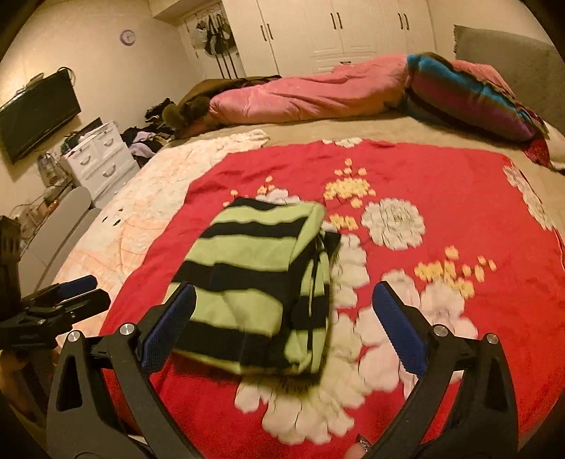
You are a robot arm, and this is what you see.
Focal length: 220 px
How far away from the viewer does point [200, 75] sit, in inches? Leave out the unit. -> 106.1
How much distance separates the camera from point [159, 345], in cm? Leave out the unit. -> 6.7
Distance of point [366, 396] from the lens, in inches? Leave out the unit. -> 6.0
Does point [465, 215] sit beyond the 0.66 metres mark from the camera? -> No.
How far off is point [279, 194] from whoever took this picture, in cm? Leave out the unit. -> 44.1
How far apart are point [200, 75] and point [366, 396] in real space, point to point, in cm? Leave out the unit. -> 386.9
